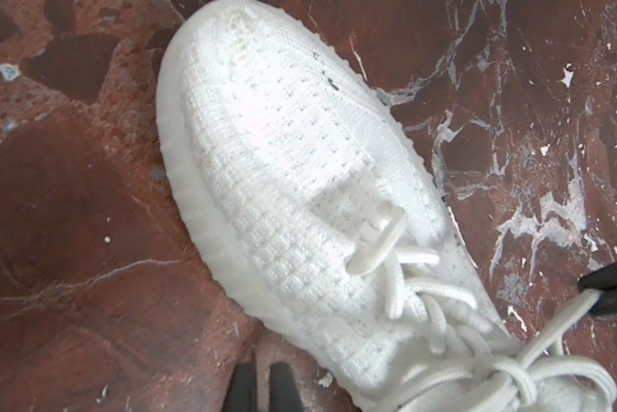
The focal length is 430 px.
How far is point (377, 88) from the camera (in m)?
0.20
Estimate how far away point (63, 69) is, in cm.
15.0
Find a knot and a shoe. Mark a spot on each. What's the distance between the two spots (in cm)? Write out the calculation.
Knot: at (498, 363), depth ≈ 12.3 cm
Shoe: at (315, 215), depth ≈ 14.2 cm
Gap across the image ≈ 6.2 cm
Depth gap = 14.2 - 12.3 = 1.9 cm
Straight-line distance = sqrt(gap across the image^2 + depth gap^2) = sqrt(6.2^2 + 1.9^2) = 6.5 cm
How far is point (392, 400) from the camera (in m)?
0.13
